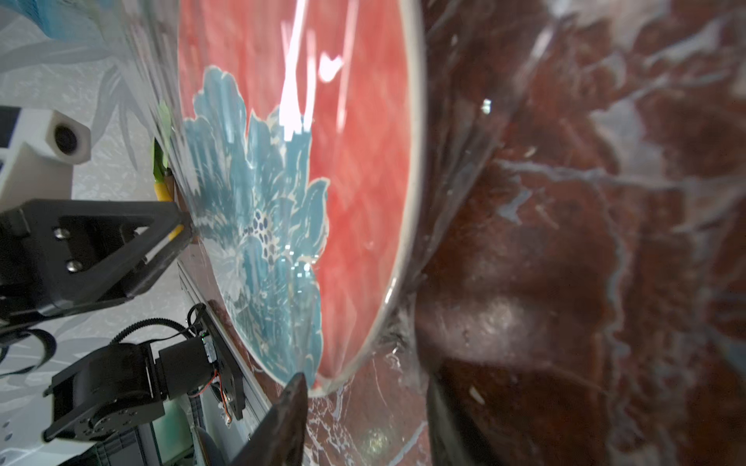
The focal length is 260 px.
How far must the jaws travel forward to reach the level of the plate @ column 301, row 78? 49 millimeters
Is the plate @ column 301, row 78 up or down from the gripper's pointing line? Up
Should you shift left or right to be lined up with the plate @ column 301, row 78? Left
